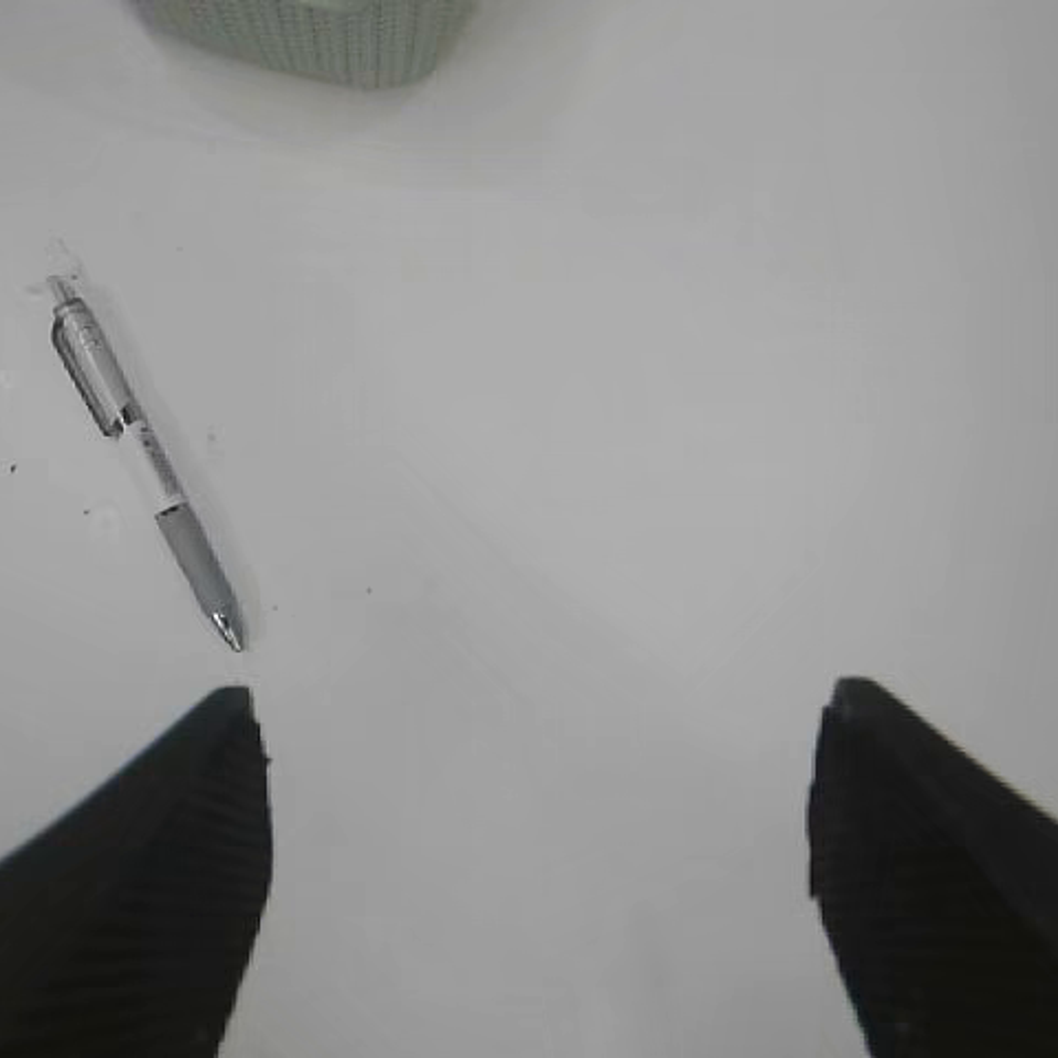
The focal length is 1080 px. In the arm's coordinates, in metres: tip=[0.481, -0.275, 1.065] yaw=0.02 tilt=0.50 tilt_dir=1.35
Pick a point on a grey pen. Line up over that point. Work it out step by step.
Grey pen: pixel (80, 340)
Going straight down, the gripper lands at: (422, 598)
Error right in the picture ≈ -0.120 m
Error up in the picture ≈ 0.092 m
Picture right, in the arm's axes = (cos(yaw), sin(yaw)) = (cos(0.02), sin(0.02)) = (1.000, 0.020)
Picture up, in the arm's axes = (-sin(yaw), cos(yaw)) = (-0.020, 1.000)
Move = error right · picture right + error up · picture up = -0.120 · (1.000, 0.020) + 0.092 · (-0.020, 1.000) = (-0.122, 0.090) m
Goal = tip + move = (0.481, -0.275) + (-0.122, 0.090) = (0.359, -0.185) m
Length of the move = √((-0.122)² + 0.090²) = 0.152 m
Already lined up (within 0.02 m)? 0.152 ≥ 0.02, so no
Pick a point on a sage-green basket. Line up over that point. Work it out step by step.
Sage-green basket: pixel (349, 42)
Going straight down, the gripper lands at: (422, 598)
Error right in the picture ≈ -0.026 m
Error up in the picture ≈ 0.192 m
Picture right, in the arm's axes = (cos(yaw), sin(yaw)) = (cos(0.02), sin(0.02)) = (1.000, 0.020)
Picture up, in the arm's axes = (-sin(yaw), cos(yaw)) = (-0.020, 1.000)
Move = error right · picture right + error up · picture up = -0.026 · (1.000, 0.020) + 0.192 · (-0.020, 1.000) = (-0.030, 0.191) m
Goal = tip + move = (0.481, -0.275) + (-0.030, 0.191) = (0.451, -0.084) m
Length of the move = √((-0.030)² + 0.191²) = 0.193 m
Already lined up (within 0.02 m)? 0.193 ≥ 0.02, so no
